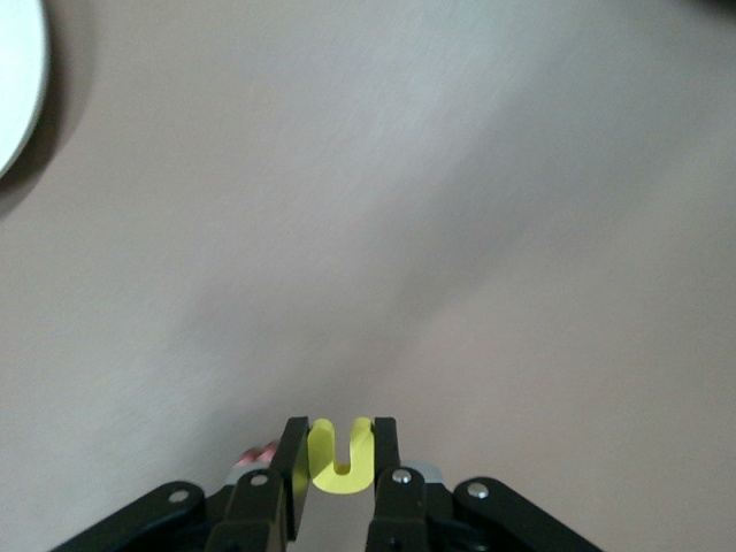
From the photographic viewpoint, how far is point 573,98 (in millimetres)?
250

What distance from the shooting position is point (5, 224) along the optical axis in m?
0.242

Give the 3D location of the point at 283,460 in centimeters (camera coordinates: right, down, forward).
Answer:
(-2.5, 5.3, 12.9)

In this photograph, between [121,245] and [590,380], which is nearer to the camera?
[121,245]

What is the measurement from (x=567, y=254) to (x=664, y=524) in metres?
0.190

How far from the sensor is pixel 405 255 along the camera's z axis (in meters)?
0.255

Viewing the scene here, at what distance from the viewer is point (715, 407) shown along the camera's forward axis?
0.276 meters

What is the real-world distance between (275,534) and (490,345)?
0.191 meters

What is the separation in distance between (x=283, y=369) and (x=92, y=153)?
0.522ft

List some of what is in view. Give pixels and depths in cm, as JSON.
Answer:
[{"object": "yellow letter", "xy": [342, 481], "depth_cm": 15.6}]

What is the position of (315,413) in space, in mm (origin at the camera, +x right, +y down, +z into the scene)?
(-32, 81, 264)

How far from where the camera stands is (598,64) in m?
0.248

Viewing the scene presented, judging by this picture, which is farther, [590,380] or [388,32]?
[590,380]

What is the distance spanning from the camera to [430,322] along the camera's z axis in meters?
0.261

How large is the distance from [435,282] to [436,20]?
0.145 m

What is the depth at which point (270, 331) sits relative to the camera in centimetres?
25.7

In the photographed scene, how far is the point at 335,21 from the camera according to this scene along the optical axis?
0.784 ft
